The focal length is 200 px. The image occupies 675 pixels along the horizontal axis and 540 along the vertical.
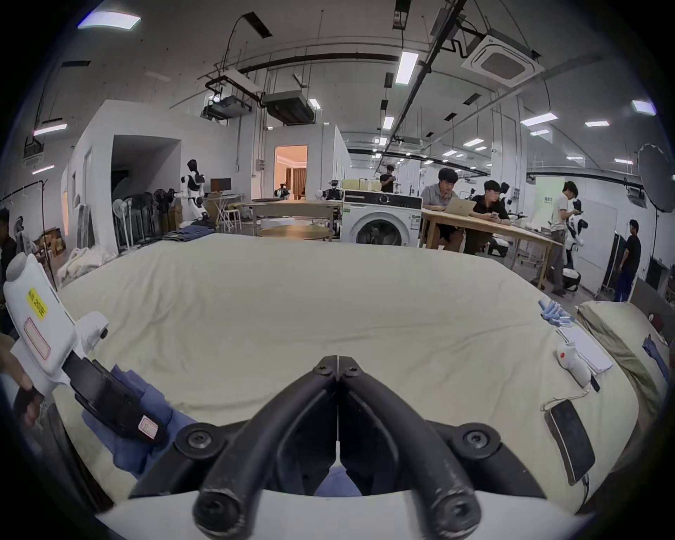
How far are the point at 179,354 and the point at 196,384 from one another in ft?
0.254

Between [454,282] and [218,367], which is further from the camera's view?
[454,282]

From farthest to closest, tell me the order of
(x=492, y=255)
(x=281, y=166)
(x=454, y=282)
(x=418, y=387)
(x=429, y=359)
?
1. (x=281, y=166)
2. (x=492, y=255)
3. (x=454, y=282)
4. (x=429, y=359)
5. (x=418, y=387)

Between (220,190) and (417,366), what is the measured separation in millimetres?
5897

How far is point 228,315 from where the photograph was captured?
364mm

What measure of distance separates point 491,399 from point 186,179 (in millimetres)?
4286

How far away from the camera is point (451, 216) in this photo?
4.613 feet

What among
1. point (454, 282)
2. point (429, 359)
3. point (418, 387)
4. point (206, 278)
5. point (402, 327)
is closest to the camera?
point (418, 387)

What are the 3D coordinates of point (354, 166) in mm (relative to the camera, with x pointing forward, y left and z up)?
(7312, -685, 4148)

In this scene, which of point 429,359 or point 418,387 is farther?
point 429,359

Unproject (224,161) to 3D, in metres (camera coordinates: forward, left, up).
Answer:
(4.756, 3.349, 3.206)

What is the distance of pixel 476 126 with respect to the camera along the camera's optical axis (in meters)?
4.811

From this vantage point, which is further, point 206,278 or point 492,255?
point 492,255

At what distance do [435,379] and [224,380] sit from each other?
0.307 meters

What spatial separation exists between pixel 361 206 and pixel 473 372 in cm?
128.6

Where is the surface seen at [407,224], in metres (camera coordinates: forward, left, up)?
(1.386, -0.518, 0.332)

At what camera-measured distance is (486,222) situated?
1390mm

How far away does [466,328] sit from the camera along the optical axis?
36.1cm

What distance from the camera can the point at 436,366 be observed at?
272 mm

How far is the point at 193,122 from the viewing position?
3.243 meters

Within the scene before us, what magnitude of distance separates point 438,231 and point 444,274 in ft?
4.990

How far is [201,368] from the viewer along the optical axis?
9.15 inches

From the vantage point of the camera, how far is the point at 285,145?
546.4 cm
